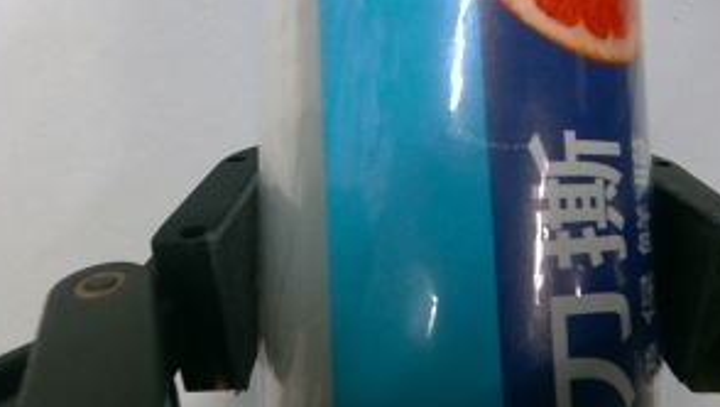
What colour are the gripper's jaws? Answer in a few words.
Black or dark grey

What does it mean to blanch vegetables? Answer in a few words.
Briefly boiling, then cooling them quickly

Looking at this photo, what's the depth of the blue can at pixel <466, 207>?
I'd estimate 6.7 centimetres.

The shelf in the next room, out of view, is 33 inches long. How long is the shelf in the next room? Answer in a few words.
33 inches

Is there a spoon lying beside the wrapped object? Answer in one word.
No

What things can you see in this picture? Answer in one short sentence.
A shiny blue and white wrapped object with a fruit picture and white characters is between two dark gripper jaws, against a pale background.

